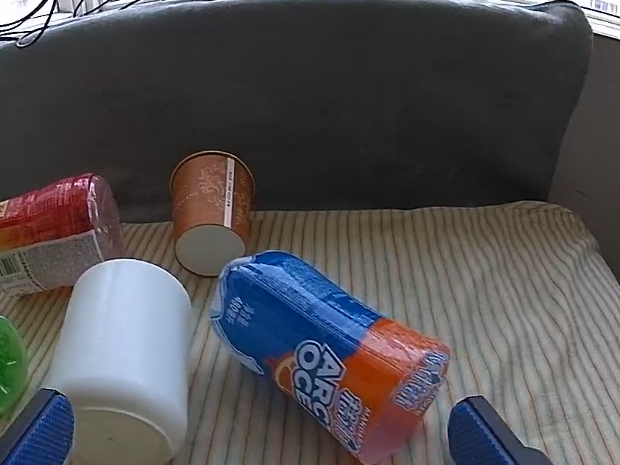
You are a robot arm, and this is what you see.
Suppose the lens is sharp at the distance of the white cup at (120, 359). Is the brown paper cup at (210, 186) blurry from being in front of the focus or behind the focus?
1. in front of the focus 2. behind the focus
Answer:
2.
If the two objects were slid sideways until they lined up along the camera's line of sight, which would block the other from view, the white cup at (120, 359) or the brown paper cup at (210, 186)?
1. the white cup 2. the brown paper cup
Answer:
1.
Is the pixel column number of the brown paper cup at (210, 186) higher than that of the image's centre column?
1. yes 2. no
Answer:
2.
